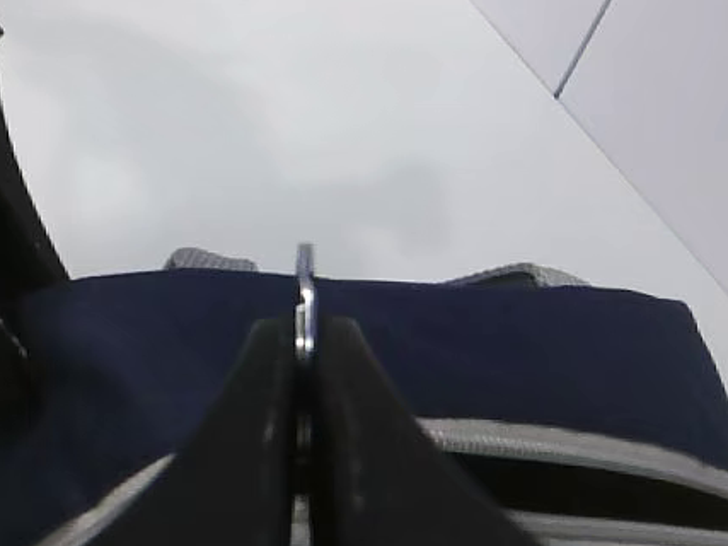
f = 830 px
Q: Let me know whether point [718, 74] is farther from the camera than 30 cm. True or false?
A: True.
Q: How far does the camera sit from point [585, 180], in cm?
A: 63.2 cm.
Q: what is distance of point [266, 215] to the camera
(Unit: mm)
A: 527 mm.
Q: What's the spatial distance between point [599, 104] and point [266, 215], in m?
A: 0.279 m.
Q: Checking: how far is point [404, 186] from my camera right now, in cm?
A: 57.8 cm.
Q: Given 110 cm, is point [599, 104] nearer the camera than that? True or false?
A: True.
